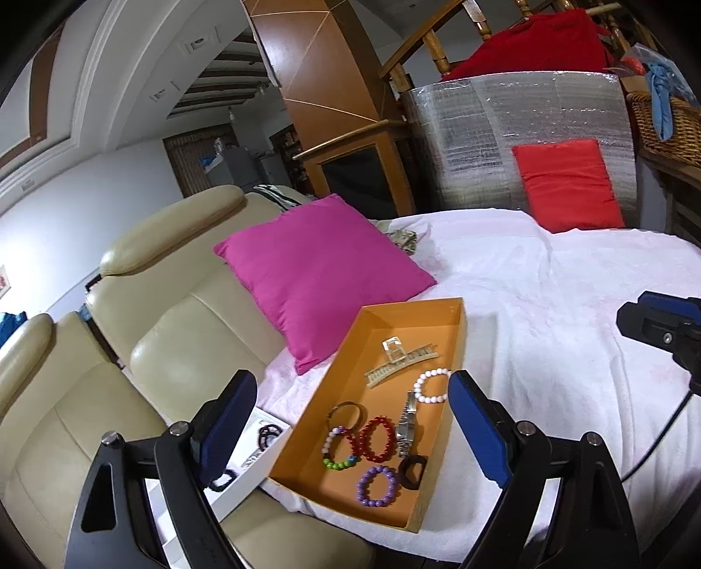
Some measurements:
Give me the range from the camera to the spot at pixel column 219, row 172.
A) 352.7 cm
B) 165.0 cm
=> A)
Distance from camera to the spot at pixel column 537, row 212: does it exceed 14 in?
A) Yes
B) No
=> A)
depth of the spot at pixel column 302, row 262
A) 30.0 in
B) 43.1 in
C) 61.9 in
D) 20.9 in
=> D)
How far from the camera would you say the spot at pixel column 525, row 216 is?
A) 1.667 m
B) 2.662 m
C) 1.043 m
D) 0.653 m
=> D)
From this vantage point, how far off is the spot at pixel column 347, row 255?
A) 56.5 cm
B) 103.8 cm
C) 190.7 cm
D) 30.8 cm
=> A)
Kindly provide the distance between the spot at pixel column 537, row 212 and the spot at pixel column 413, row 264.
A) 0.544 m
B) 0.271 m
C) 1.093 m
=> A)
